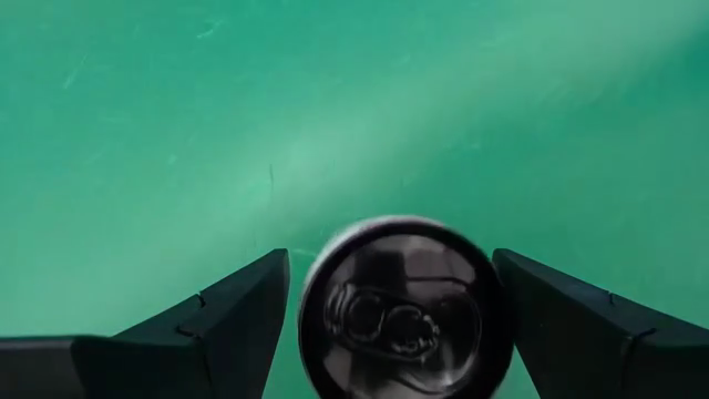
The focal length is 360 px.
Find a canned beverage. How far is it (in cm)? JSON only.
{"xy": [404, 333], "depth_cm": 9.1}
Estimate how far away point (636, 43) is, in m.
0.27
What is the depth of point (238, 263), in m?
0.23
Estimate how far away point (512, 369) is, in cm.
24.9
